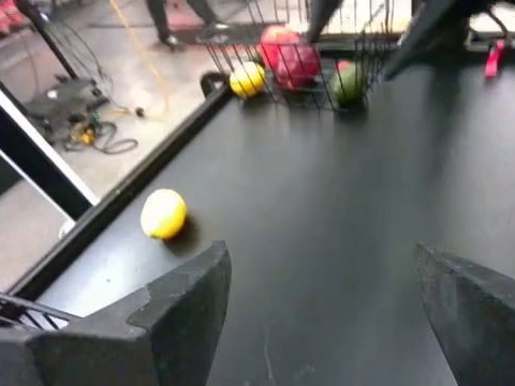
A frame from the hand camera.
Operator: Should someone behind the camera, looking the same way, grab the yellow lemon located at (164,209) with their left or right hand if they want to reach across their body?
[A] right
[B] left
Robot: [A] right
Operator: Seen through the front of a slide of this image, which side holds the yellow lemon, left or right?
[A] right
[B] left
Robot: [B] left
